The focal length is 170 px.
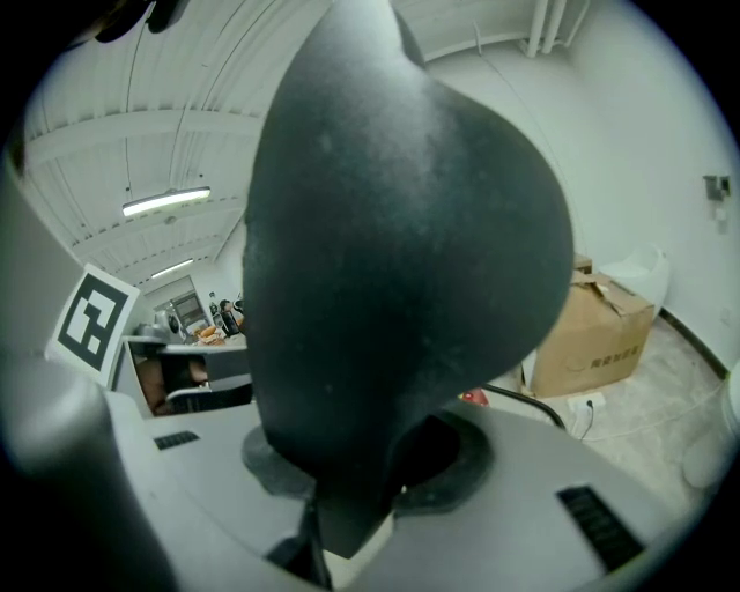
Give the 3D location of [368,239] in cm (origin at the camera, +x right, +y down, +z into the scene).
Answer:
(-0.1, -1.8, 5.2)

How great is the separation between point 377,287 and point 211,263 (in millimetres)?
7374

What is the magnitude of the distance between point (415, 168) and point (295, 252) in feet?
0.16

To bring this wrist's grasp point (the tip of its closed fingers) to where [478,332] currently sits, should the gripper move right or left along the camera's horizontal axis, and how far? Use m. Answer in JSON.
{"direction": "right", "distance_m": 0.042}

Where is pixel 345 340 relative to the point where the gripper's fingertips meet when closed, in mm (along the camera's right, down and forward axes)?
(-1, -39, -53)

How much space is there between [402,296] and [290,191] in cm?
5.2

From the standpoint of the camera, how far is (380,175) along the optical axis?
51 millimetres

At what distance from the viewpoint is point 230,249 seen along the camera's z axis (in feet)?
12.96

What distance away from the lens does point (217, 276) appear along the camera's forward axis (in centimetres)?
482.2

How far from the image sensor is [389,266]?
0.171 ft

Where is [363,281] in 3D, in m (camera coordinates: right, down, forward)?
(-0.003, -0.005, 0.053)

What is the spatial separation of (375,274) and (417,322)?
0.02m

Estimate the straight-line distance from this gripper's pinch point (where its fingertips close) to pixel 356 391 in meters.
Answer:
0.06

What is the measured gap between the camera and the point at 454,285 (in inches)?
2.00

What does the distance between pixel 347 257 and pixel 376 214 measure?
0.054ft

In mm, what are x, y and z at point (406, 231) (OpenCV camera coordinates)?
(11, -20, 51)

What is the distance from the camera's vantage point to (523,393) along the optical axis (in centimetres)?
72.7

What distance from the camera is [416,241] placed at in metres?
0.05

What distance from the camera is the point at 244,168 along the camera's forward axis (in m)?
1.99

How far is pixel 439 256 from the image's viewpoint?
5.1cm

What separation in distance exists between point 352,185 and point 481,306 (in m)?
0.06
